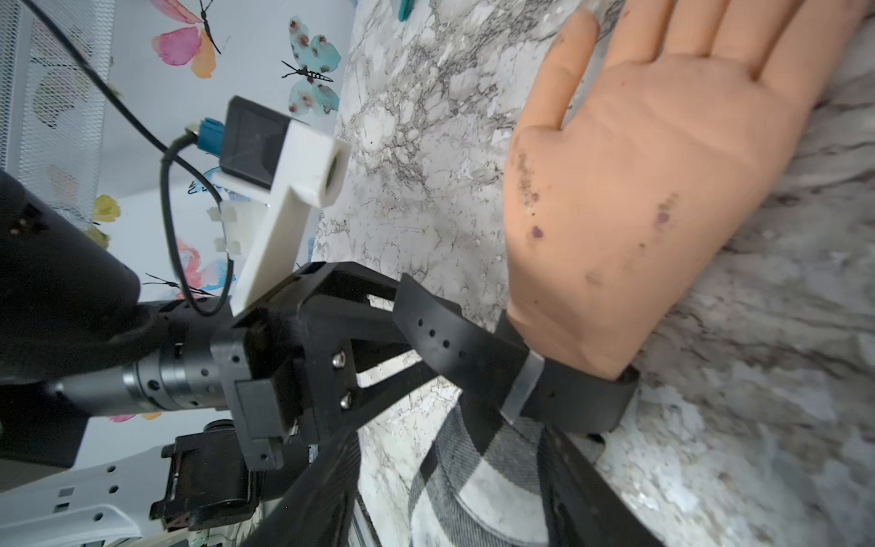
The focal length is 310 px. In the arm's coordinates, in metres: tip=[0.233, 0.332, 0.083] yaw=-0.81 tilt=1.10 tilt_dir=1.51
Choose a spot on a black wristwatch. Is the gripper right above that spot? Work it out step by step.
Black wristwatch: pixel (530, 386)
Spot straight below the gripper: (578, 417)
Error right in the image ≈ 0.015 m, after correcting for the viewing angle (in raw pixels, the point is left of the landing spot)
Error up in the image ≈ 0.016 m
Image right, in the arm's axes = (cos(yaw), sin(yaw)) = (cos(-0.81), sin(-0.81)) = (0.689, -0.724)
Image up, in the arm's axes = (-sin(yaw), cos(yaw)) = (0.724, 0.689)
Move = error right × image right + error up × image up = 0.015 × (0.689, -0.724) + 0.016 × (0.724, 0.689) = (0.022, 0.000) m
New position = tip + move = (0.233, 0.332) + (0.022, 0.000) = (0.255, 0.332) m
Distance to move = √(0.022² + 0.000²) = 0.022 m
Lined up (within 0.02 m)? 0.022 ≥ 0.02, so no
